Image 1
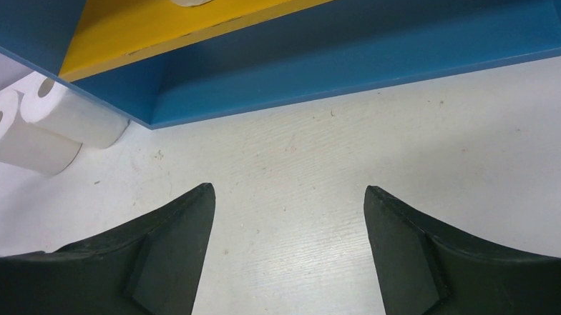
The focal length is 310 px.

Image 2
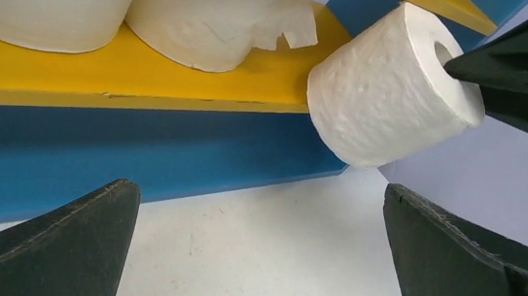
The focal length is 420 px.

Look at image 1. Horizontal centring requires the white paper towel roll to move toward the right.
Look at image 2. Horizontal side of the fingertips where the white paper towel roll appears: right
